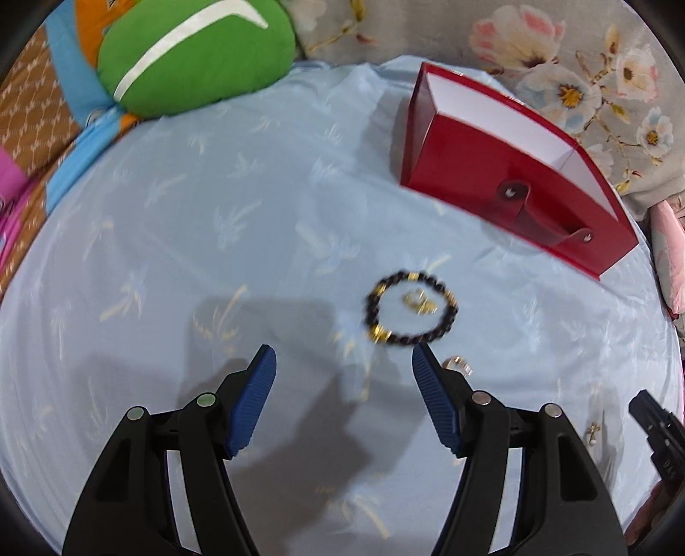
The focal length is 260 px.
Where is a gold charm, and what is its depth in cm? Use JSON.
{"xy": [415, 300], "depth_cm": 18.0}
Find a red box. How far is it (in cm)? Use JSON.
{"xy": [479, 151], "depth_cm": 18.1}
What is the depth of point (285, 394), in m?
0.137
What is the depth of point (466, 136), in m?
0.174
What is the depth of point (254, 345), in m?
0.149
